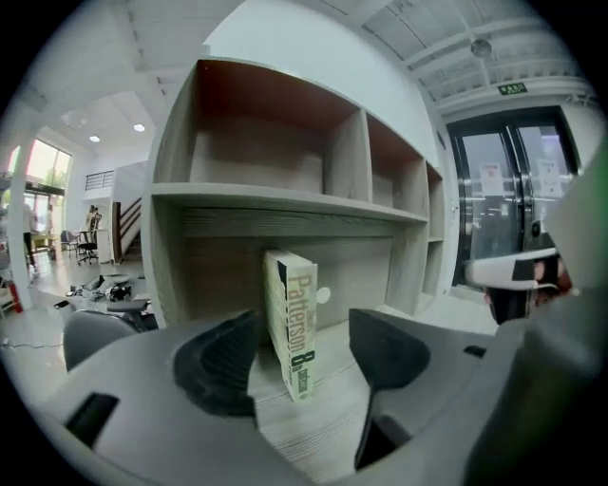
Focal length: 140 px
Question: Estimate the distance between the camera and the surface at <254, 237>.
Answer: About 27cm.

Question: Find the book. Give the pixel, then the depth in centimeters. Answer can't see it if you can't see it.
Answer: <293, 324>, 15cm

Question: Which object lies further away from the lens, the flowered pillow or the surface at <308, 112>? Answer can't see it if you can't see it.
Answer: can't see it

